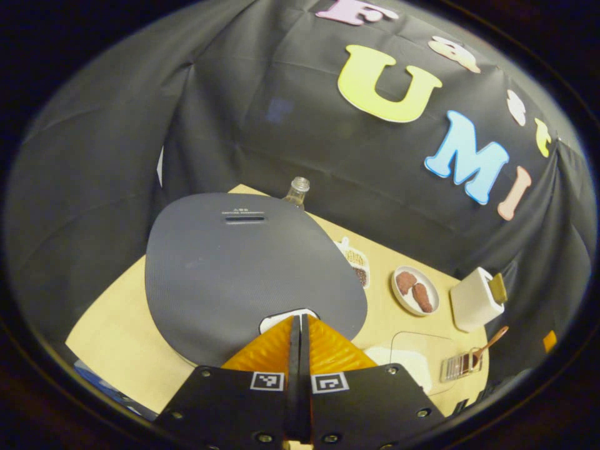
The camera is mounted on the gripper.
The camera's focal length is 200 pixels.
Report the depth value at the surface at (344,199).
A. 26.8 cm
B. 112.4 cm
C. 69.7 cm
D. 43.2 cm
C
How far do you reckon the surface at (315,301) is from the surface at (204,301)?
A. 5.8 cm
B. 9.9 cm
B
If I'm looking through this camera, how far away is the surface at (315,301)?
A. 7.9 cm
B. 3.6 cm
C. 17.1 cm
C
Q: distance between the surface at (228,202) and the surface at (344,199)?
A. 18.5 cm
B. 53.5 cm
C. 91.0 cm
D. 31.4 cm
B
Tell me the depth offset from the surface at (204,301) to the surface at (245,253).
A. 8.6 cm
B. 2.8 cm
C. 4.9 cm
C
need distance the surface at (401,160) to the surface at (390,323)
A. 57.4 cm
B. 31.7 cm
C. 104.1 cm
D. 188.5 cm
A
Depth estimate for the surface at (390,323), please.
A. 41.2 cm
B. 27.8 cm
A
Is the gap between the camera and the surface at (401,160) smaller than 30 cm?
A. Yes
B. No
B
